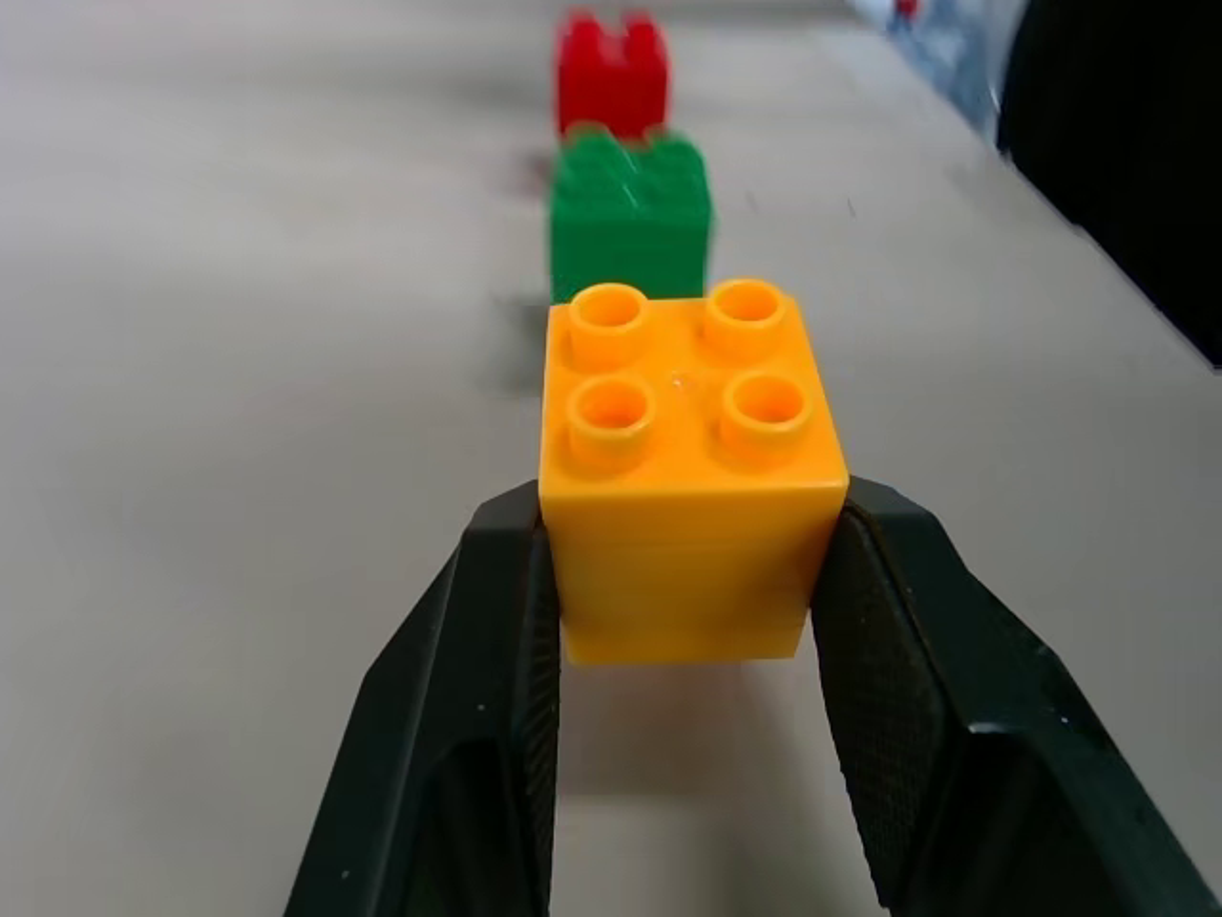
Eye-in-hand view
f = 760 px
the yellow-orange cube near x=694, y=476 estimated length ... 46 millimetres
